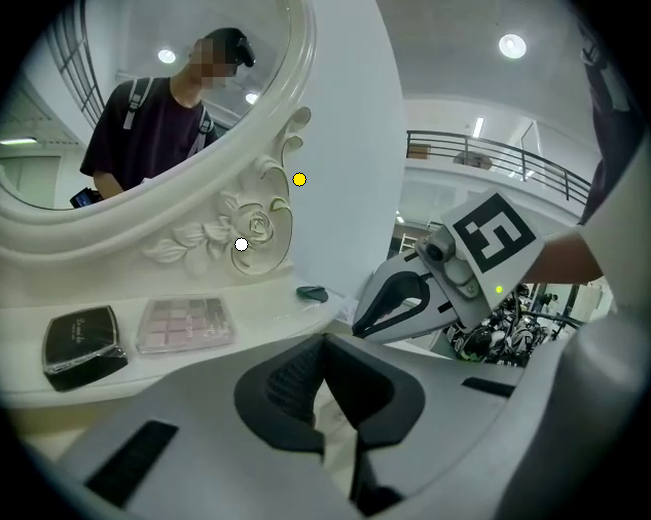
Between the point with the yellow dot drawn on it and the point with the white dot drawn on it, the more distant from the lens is the point with the yellow dot drawn on it.
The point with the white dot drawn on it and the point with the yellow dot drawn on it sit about 17.8 cm from each other.
